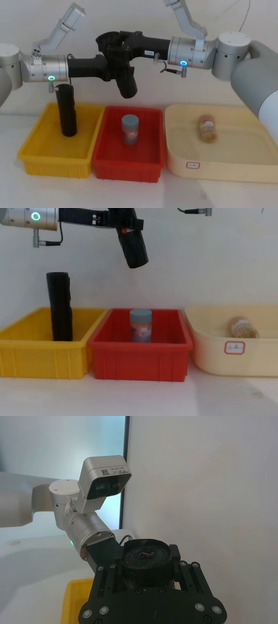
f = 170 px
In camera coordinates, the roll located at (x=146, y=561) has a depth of 15.0 cm.
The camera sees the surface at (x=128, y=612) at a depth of 10.0 cm.
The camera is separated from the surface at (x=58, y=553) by 60.0 cm.
